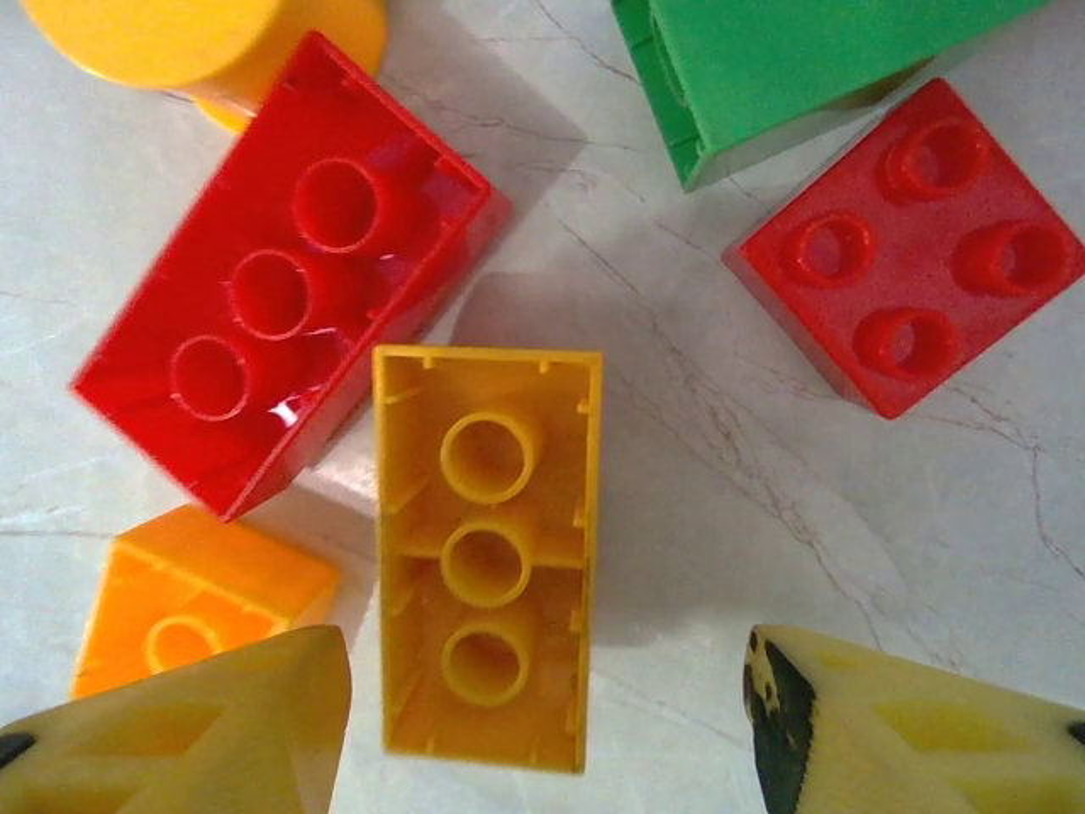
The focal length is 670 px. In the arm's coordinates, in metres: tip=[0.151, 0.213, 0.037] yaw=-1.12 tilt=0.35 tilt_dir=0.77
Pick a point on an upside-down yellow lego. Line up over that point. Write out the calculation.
Upside-down yellow lego: at (489, 551)
Spot straight below the gripper: (553, 619)
Gap right in the picture ≈ -0.010 m
Gap up in the picture ≈ 0.011 m
Picture right, in the arm's axes = (cos(yaw), sin(yaw)) = (cos(-1.12), sin(-1.12)) = (0.436, -0.900)
Picture up, in the arm's axes = (-sin(yaw), cos(yaw)) = (0.900, 0.436)
Move = gap right × picture right + gap up × picture up = -0.010 × (0.436, -0.900) + 0.011 × (0.900, 0.436) = (0.006, 0.014) m
New position = tip + move = (0.151, 0.213) + (0.006, 0.014) = (0.157, 0.227) m
Distance to move = √(0.006² + 0.014²) = 0.015 m
Lined up before the move (within 0.02 m)? 0.015 < 0.02, so yes
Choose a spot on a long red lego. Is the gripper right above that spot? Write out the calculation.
Long red lego: at (280, 289)
Spot straight below the gripper: (553, 619)
Gap right in the picture ≈ -0.040 m
Gap up in the picture ≈ 0.052 m
Picture right, in the arm's axes = (cos(yaw), sin(yaw)) = (cos(-1.12), sin(-1.12)) = (0.436, -0.900)
Picture up, in the arm's axes = (-sin(yaw), cos(yaw)) = (0.900, 0.436)
Move = gap right × picture right + gap up × picture up = -0.040 × (0.436, -0.900) + 0.052 × (0.900, 0.436) = (0.029, 0.059) m
New position = tip + move = (0.151, 0.213) + (0.029, 0.059) = (0.180, 0.272) m
Distance to move = √(0.029² + 0.059²) = 0.066 m
Lined up (within 0.02 m)? 0.066 ≥ 0.02, so no
